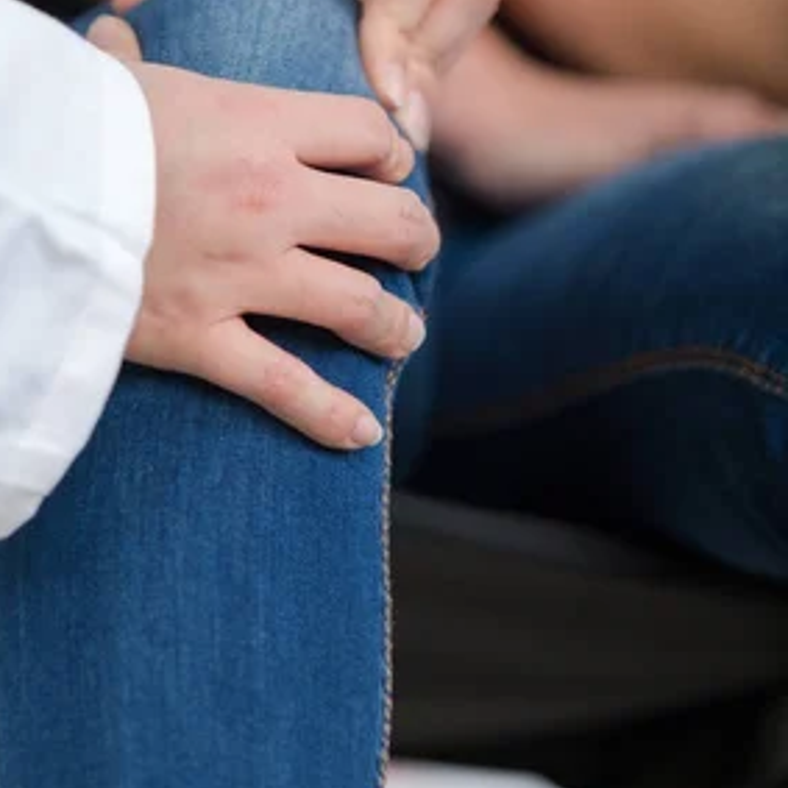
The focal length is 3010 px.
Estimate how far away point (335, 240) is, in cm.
100.6
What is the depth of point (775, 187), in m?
1.216
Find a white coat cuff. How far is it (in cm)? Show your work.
Position in the image: (104, 302)
Opposite edges: (15, 524), (137, 84)
Apparent size = √((137 - 15)² + (524 - 84)²) = 457 px
Actual size ≈ 14.5 cm
Depth = focal length · actual size / apparent size = 3010 · 14.5 / 457 = 95.5 cm
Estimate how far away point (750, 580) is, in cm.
126.1
